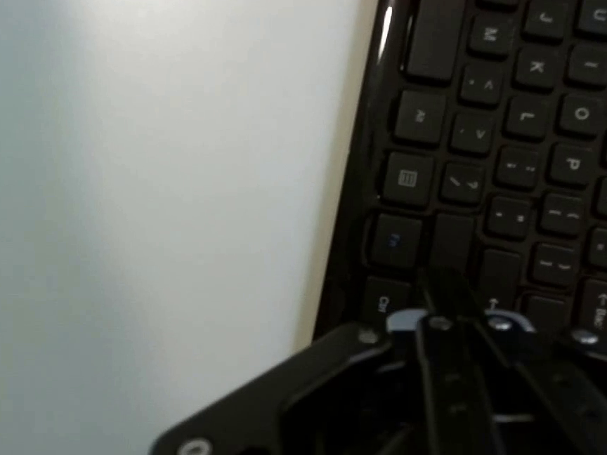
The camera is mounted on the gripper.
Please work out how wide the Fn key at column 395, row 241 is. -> 1.7 centimetres.
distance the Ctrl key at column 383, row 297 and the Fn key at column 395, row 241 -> 2.1 centimetres.
